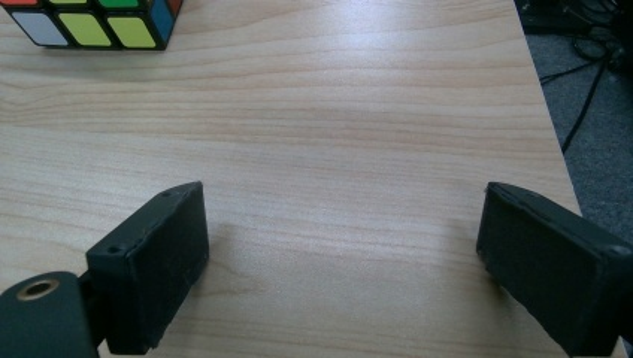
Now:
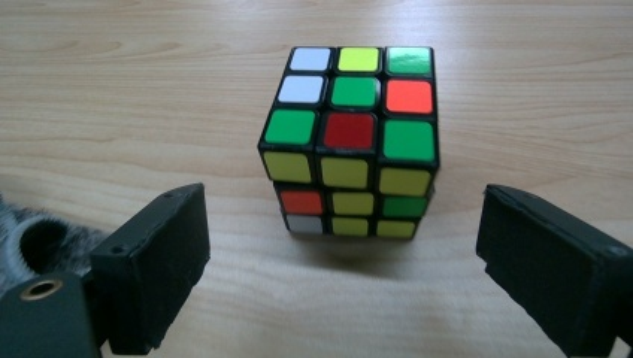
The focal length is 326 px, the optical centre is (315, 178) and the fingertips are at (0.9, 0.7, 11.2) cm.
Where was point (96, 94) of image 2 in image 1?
out of view
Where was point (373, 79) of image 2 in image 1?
out of view
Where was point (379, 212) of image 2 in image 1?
[96, 2]
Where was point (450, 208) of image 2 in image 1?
[209, 28]
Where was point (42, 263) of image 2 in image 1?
out of view
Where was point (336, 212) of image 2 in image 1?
[54, 3]
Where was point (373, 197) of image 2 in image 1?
out of view
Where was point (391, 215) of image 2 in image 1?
[110, 6]
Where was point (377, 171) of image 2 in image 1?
out of view
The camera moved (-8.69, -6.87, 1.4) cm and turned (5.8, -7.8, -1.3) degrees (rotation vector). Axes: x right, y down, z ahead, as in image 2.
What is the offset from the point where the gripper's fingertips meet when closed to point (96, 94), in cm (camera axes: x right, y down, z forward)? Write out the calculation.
In image 1: out of view, so can't triangulate
Depth ≈ 22.1 cm
Right of the camera ≈ -15.1 cm
Down from the camera ≈ -5.8 cm
From the fingertips = (right, down, depth) - fingertips = (-15.1, -5.8, 22.1) - (0.9, 0.7, 11.2) = (-16.0, -6.5, 10.9) cm
Would closing now pinch that exact spot? no
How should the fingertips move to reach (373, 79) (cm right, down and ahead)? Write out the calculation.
In image 1: out of view, so can't triangulate
Depth ≈ 12.0 cm
Right of the camera = (x - centre x) · depth / focal length = (373 - 315) · 12.0 / 326 = 2.1 cm
Down from the camera = (y - centre y) · depth / focal length = (79 - 178) · 12.0 / 326 = -3.6 cm
From the fingertips = (right, down, depth) - fingertips = (2.1, -3.6, 12.0) - (0.9, 0.7, 11.2) = (1.2, -4.3, 0.8) cm
Would closing now pinch that exact spot? no
